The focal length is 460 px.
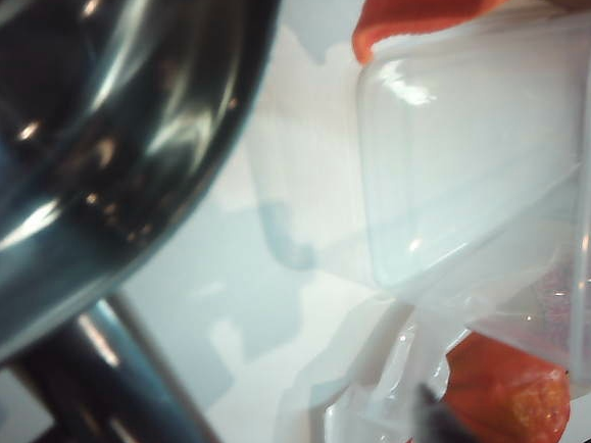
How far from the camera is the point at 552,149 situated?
0.354 meters

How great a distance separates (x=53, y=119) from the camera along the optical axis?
13.4 centimetres

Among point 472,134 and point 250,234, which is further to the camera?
point 472,134

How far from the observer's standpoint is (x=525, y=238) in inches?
12.42

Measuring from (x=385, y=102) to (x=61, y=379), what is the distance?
0.578ft

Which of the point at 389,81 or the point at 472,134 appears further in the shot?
the point at 472,134

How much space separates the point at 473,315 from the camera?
0.872ft

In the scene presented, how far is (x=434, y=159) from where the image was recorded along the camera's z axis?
0.258 metres

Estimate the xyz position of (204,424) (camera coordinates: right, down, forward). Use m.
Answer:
(-0.036, 0.081, 0.187)

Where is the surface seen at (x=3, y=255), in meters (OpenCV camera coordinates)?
(-0.082, 0.010, 0.132)

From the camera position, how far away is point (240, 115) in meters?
0.173

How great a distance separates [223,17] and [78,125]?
0.062m

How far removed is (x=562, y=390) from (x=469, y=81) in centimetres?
17.7

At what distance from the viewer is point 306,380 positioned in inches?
8.75

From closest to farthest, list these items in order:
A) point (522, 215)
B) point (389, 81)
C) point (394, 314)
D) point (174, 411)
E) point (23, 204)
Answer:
point (23, 204)
point (174, 411)
point (389, 81)
point (394, 314)
point (522, 215)

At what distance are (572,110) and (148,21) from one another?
0.341 meters

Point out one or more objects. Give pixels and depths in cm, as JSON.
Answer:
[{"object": "curved steel pan", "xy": [89, 132], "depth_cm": 14.1}]

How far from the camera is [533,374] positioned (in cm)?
24.1
